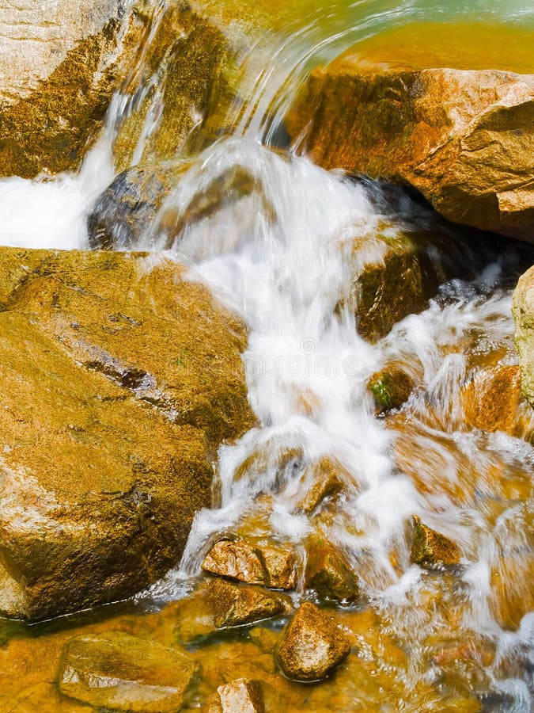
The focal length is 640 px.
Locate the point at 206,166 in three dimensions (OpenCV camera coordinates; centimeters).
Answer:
(-59, -187, 629)

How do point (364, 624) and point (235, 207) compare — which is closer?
point (364, 624)

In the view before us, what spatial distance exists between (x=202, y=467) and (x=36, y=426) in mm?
1123

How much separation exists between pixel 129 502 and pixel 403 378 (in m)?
2.79

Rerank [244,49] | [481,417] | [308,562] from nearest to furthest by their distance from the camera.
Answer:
1. [308,562]
2. [481,417]
3. [244,49]

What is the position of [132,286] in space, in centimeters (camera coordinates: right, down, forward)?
(-106, -55, 503)

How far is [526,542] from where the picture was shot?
4078 millimetres

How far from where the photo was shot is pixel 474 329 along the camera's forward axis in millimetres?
5898

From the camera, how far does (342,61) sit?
693 centimetres

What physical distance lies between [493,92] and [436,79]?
1.79ft

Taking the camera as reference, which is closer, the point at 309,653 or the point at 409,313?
the point at 309,653

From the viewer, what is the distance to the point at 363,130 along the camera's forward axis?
6559mm

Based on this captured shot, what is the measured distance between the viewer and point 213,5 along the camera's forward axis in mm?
8148

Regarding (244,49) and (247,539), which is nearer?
(247,539)

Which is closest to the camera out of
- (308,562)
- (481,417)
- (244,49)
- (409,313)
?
(308,562)

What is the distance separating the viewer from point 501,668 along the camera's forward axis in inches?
132

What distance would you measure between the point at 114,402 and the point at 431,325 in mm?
3222

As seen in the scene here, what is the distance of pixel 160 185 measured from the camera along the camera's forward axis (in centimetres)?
628

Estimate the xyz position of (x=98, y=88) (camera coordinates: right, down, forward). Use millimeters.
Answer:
(-2190, -3480, 8266)

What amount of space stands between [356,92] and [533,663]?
5.42m

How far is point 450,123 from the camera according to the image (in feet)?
18.5

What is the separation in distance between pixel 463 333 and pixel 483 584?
2.63 metres

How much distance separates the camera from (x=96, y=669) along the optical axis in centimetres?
302
